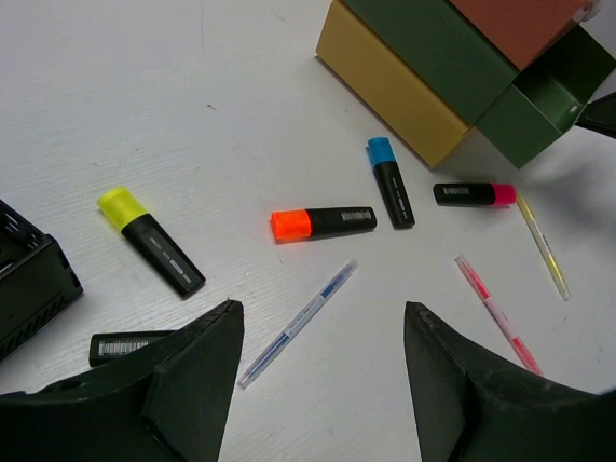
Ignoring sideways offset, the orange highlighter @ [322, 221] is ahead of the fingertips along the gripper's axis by 0.200 meters.
